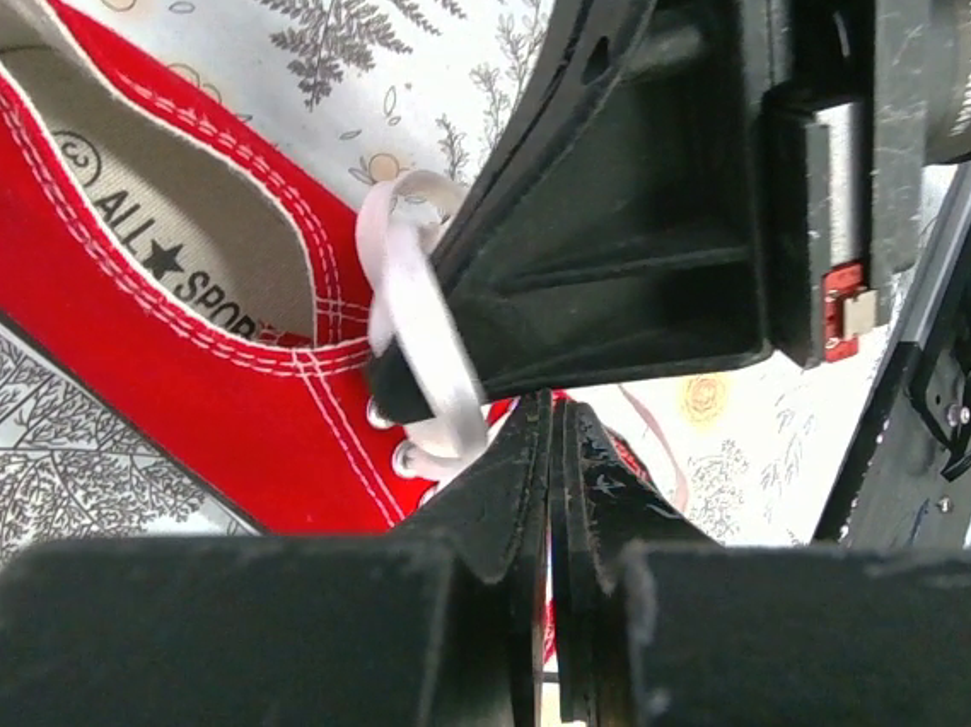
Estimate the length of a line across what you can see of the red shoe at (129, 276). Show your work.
Real span ≈ 6.3 cm
Endpoints: (59, 369), (244, 126)
Span in the image = √((244 - 59)² + (369 - 126)²) = 305 px
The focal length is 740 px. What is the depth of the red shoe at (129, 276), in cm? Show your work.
Depth = focal length × real span / span in the image = 740 × 6.3 / 305 = 15.3 cm
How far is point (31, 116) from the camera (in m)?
0.12
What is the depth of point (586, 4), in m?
0.13
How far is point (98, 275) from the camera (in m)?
0.13
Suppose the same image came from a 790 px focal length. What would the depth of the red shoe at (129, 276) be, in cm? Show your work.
Depth = focal length × real span / span in the image = 790 × 6.3 / 305 = 16.3 cm
